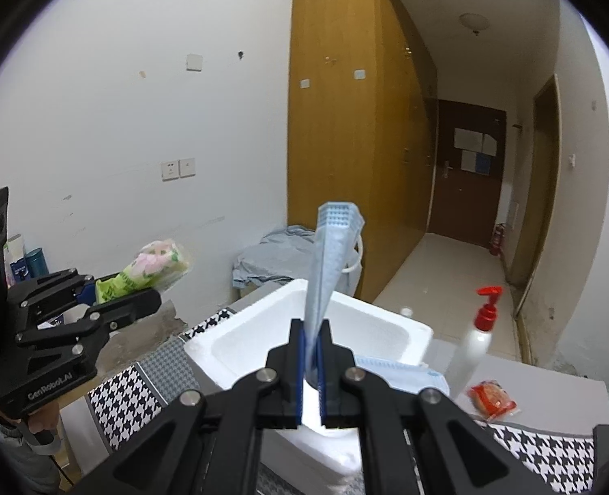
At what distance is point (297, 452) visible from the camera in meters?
0.120

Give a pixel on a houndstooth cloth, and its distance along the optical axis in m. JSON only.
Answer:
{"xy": [122, 395], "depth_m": 0.266}

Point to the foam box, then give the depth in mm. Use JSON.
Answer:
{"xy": [244, 343], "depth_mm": 236}

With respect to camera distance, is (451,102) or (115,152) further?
(451,102)

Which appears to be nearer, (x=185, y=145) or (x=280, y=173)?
(x=185, y=145)

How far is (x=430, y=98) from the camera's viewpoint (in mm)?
2297

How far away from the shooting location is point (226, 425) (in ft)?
0.175

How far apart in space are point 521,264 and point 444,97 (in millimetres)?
2474

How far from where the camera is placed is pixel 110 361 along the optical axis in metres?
0.812

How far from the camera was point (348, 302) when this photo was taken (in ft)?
0.879

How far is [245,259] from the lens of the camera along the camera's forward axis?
1312mm

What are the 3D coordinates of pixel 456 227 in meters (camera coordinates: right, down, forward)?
(2.225, -0.324, 3.163)

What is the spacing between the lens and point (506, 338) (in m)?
1.275

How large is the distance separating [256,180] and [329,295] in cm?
136.6

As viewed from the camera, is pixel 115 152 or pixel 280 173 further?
pixel 280 173

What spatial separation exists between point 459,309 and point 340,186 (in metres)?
1.370

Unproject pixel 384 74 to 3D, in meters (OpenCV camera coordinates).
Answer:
(0.448, -0.997, 1.120)

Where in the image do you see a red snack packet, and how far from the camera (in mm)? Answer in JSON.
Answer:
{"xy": [493, 399], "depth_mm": 236}

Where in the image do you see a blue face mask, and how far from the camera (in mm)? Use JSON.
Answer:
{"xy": [329, 265], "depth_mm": 112}

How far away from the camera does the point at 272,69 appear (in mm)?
1208

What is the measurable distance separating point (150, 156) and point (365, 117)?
1.057m
